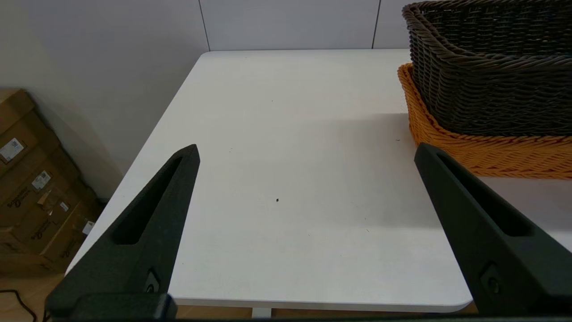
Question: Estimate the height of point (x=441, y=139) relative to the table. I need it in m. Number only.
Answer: 0.073

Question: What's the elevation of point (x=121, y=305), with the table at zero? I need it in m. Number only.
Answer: 0.230

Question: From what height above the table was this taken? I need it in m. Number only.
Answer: 0.289

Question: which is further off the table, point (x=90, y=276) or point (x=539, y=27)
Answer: point (x=90, y=276)

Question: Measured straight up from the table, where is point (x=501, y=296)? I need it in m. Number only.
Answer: 0.214

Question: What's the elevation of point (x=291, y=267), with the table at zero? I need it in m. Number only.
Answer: 0.000

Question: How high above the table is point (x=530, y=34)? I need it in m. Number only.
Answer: 0.121

